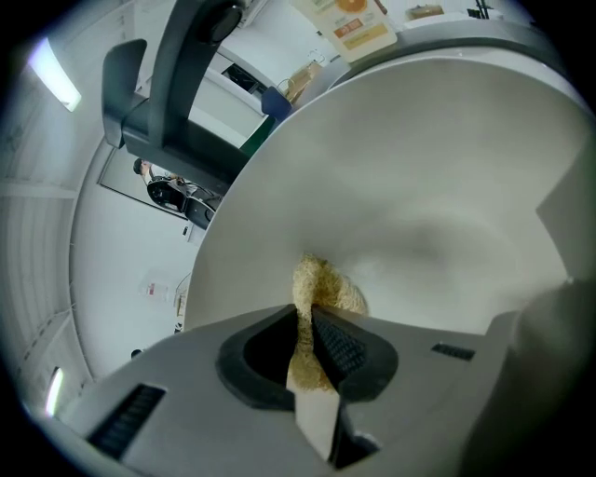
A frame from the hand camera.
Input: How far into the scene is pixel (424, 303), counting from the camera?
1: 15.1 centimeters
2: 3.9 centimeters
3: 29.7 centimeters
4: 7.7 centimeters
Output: 4
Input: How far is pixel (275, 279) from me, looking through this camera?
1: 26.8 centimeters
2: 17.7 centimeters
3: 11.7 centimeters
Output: 3
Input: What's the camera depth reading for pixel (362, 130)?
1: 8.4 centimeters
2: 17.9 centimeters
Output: 1
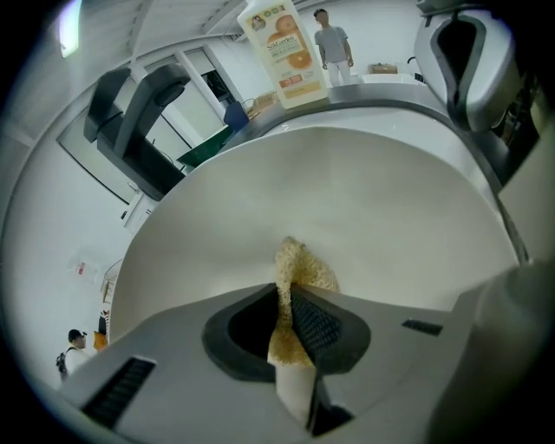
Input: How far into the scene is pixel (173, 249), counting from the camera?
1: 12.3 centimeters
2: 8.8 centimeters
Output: 1
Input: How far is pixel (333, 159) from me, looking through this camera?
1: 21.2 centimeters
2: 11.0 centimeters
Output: 2
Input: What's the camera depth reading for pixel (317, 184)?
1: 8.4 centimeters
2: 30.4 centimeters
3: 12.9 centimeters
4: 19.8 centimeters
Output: 3
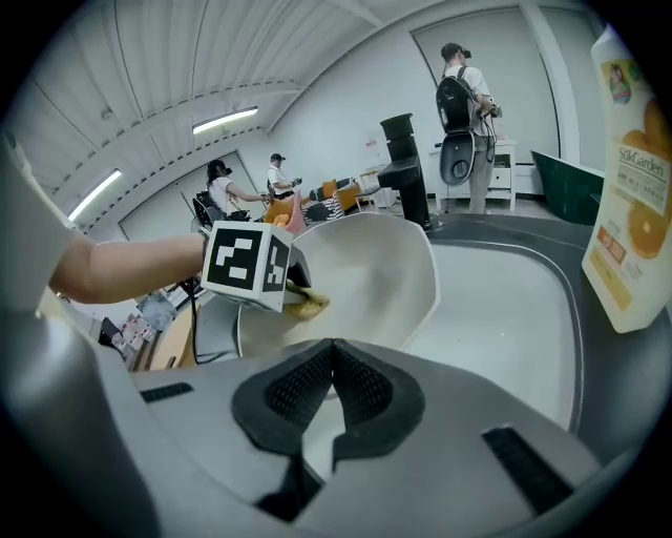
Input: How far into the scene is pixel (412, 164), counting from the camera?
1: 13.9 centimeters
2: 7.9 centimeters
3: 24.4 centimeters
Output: 1
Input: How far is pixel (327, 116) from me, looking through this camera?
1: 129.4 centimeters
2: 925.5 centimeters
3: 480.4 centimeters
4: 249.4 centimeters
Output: 4
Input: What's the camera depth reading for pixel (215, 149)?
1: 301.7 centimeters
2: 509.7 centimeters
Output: 1
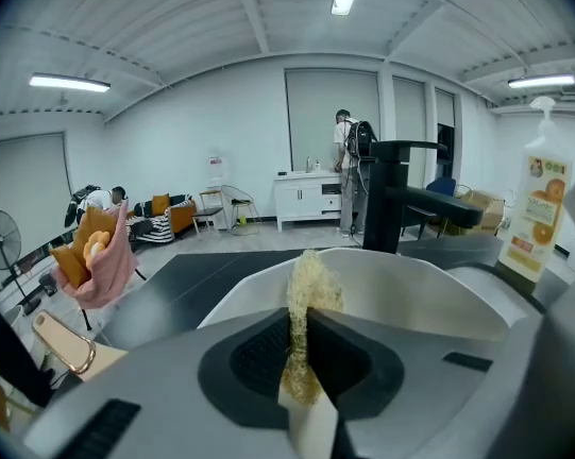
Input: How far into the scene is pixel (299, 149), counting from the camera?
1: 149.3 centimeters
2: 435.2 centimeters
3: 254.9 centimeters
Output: 3
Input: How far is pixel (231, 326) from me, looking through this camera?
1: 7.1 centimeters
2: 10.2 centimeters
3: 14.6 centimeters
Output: 1
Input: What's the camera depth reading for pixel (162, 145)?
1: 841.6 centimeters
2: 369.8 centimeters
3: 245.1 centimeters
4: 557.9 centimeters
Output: 3
